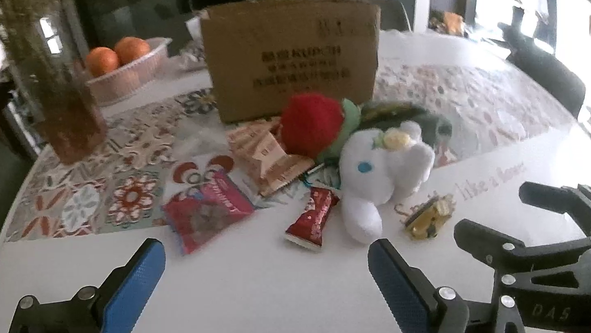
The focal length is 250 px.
### Scanning the photo bottom row first and moving up, which gets encountered earlier, the white plush toy or the red fuzzy ball?
the white plush toy

### With image rows numbered from the top starting at zero, is the row number of the red fuzzy ball smaller than that of the white plush toy?
yes

